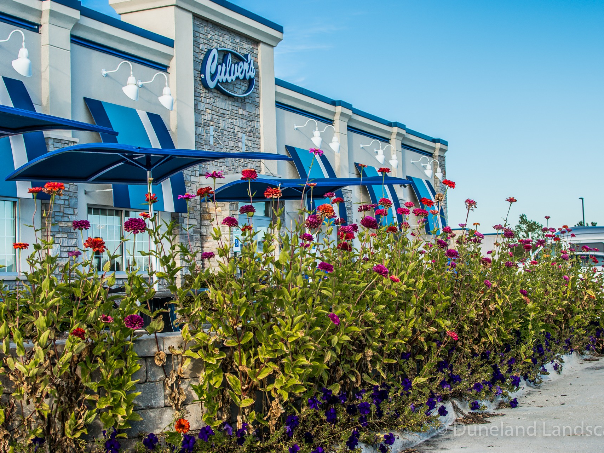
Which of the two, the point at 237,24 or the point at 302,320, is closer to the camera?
the point at 302,320

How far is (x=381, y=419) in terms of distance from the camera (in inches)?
170

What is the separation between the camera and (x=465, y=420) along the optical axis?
16.7 ft

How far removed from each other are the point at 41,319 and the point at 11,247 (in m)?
8.07

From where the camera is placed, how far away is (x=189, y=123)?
45.5 feet

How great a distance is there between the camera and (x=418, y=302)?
5.06m

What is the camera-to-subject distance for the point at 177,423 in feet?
11.6

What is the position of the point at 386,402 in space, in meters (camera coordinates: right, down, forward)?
(0.63, 1.31, 4.43)

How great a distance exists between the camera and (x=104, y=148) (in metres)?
8.41

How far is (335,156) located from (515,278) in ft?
44.9

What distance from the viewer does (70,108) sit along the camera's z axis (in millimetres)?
11404

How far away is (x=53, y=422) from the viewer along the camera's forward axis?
3.40 m

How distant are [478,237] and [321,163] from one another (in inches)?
508

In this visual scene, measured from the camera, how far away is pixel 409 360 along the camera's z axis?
4888mm

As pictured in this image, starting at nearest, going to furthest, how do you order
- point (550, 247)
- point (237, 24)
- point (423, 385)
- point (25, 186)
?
point (423, 385) → point (550, 247) → point (25, 186) → point (237, 24)

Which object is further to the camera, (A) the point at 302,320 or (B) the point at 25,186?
(B) the point at 25,186

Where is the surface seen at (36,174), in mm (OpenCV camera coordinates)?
(-4141, -816, 9346)

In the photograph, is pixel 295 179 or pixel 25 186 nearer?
pixel 25 186

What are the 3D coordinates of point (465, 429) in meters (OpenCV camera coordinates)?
(1.33, 1.66, 4.83)

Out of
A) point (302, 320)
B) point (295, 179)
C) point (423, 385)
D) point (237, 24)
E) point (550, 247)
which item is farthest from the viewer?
point (237, 24)

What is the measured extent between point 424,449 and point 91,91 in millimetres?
10252

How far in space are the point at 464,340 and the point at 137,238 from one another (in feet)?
27.6

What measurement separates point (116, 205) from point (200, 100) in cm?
376
